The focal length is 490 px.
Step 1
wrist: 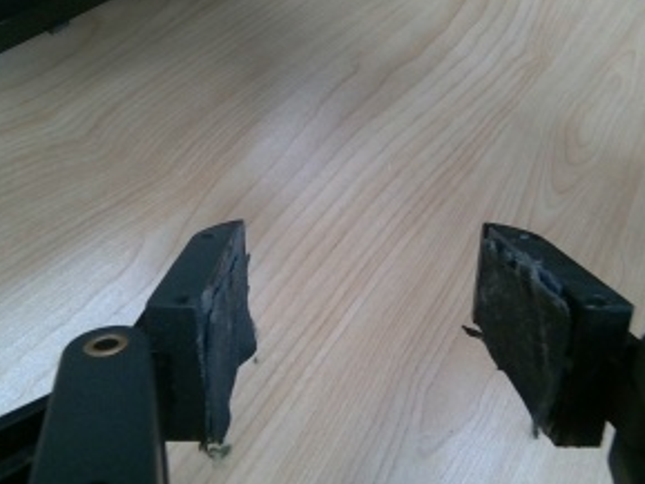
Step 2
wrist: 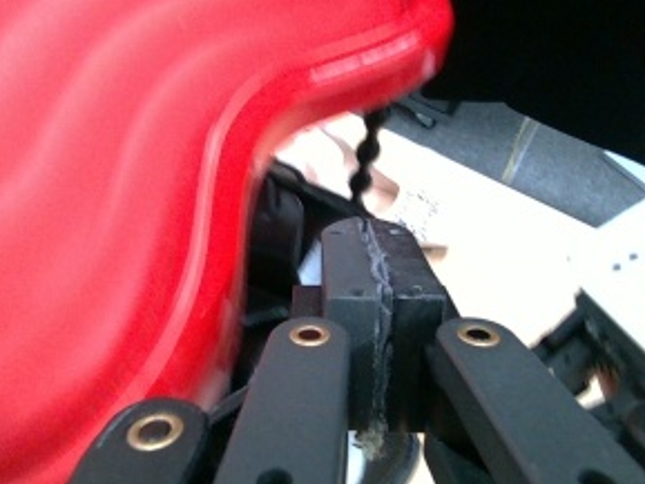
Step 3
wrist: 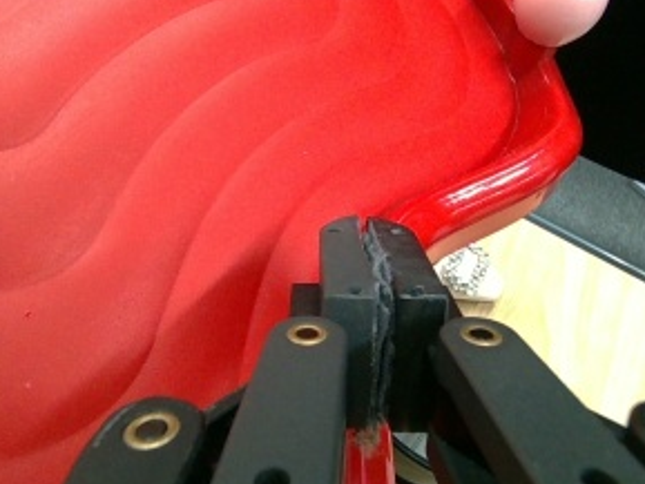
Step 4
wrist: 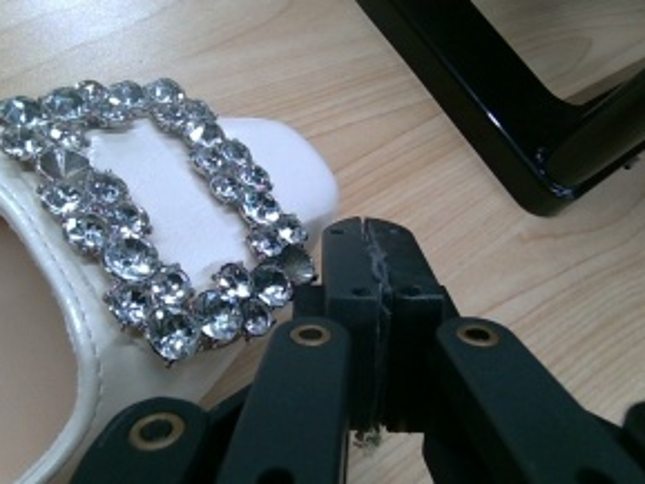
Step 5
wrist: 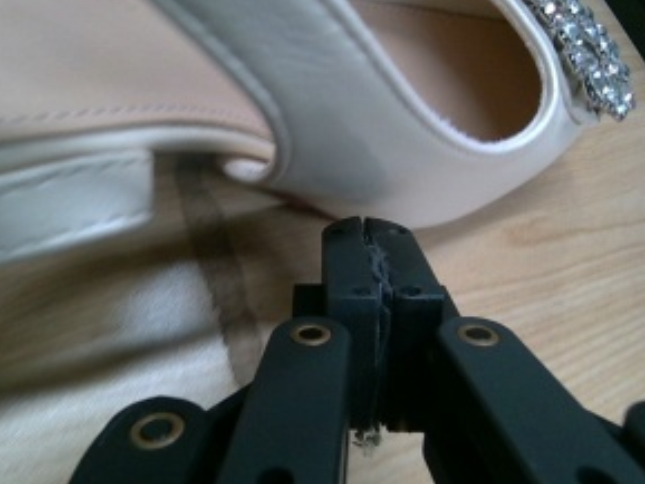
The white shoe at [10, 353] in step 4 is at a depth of 10.3 centimetres.
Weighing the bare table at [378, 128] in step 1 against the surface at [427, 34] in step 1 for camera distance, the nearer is the bare table at [378, 128] in step 1.
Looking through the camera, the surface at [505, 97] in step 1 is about 30.0 centimetres away.
